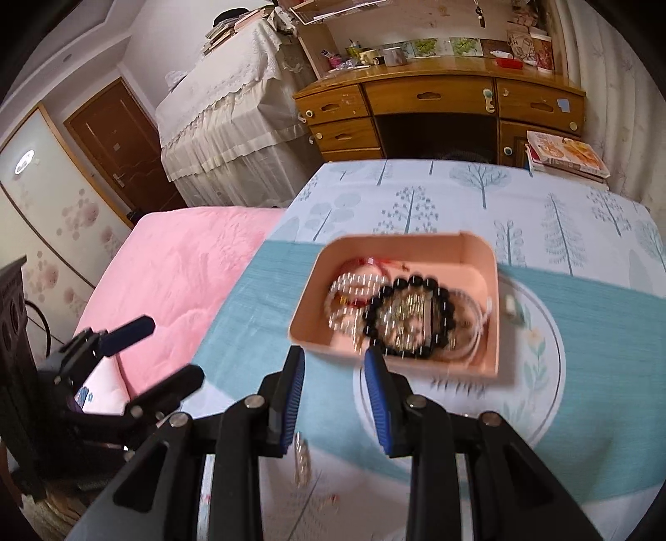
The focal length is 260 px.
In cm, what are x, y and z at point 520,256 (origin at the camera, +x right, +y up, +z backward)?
(20.7, 3.3, -22.6)

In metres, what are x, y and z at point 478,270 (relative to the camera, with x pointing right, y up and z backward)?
(0.150, 0.016, -0.233)

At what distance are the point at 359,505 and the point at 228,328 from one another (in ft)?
0.881

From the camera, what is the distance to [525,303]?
199 mm

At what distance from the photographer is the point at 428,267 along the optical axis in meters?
0.262

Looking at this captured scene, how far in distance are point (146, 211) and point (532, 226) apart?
3449 millimetres

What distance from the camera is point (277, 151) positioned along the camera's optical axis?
1.118 m

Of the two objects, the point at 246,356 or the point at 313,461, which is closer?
the point at 313,461

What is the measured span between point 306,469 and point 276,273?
25.1 centimetres

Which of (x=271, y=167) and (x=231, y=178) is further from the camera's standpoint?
(x=231, y=178)

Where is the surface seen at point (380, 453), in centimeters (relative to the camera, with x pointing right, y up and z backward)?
(3.9, -14.1, -17.9)

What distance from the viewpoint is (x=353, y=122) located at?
92.1 centimetres

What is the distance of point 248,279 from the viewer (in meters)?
0.366

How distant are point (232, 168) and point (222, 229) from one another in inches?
32.99

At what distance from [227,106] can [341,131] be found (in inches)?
26.48

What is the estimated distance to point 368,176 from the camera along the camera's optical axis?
0.404 m

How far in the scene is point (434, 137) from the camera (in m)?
1.042

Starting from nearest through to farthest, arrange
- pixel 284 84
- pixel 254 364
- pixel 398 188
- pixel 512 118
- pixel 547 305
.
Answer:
pixel 547 305
pixel 254 364
pixel 398 188
pixel 512 118
pixel 284 84

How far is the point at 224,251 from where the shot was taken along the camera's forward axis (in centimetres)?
67.2

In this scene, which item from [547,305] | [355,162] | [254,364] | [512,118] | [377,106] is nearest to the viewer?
[547,305]

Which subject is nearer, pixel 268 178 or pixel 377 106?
pixel 377 106

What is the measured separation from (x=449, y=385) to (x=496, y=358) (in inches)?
2.35

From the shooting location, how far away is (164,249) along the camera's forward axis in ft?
2.928
